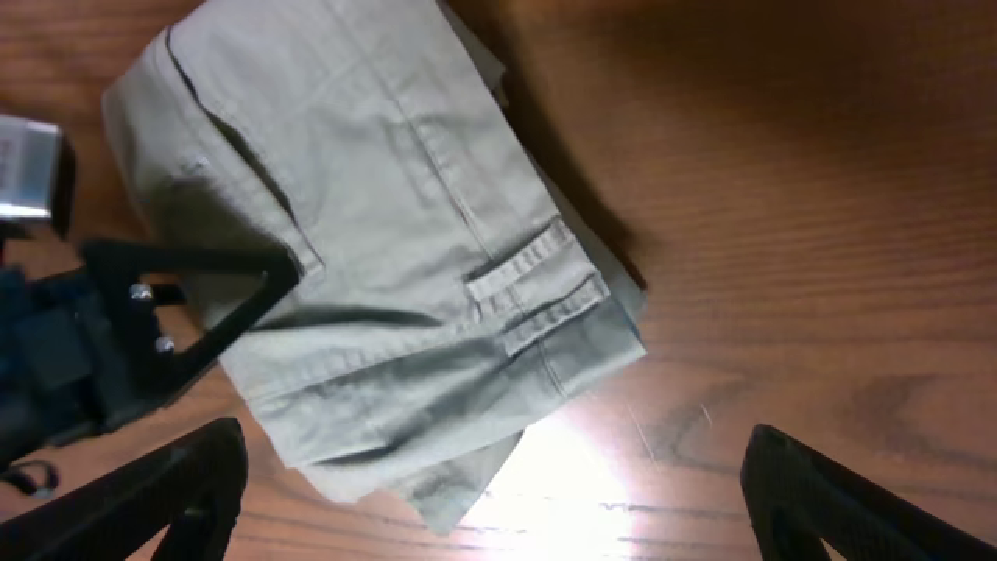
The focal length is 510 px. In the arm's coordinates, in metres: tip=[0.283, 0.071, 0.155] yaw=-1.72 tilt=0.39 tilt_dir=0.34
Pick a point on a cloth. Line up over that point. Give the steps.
Cloth: at (313, 141)
Going straight down, the gripper lands at: (549, 334)
Error right in the image ≈ -0.104 m
Error up in the image ≈ 0.084 m
Image right, in the arm's axes = (cos(yaw), sin(yaw)) = (cos(-1.72), sin(-1.72)) = (-0.149, -0.989)
Image up, in the arm's axes = (-sin(yaw), cos(yaw)) = (0.989, -0.149)
Move = error right × image right + error up × image up = -0.104 × (-0.149, -0.989) + 0.084 × (0.989, -0.149) = (0.099, 0.090) m
Target = tip + move = (0.283, 0.071) + (0.099, 0.090) = (0.382, 0.161) m
Length of the move = √(0.099² + 0.090²) = 0.134 m
Lined up before the move (within 0.02 m)? 0.134 ≥ 0.02, so no
